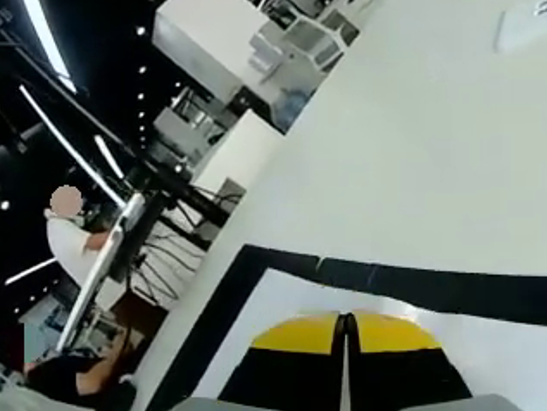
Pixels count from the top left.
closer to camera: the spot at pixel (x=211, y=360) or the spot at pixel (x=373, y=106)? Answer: the spot at pixel (x=211, y=360)
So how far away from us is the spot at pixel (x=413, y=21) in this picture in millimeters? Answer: 392 millimeters
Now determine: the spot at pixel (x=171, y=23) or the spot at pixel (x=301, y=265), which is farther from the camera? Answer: the spot at pixel (x=171, y=23)
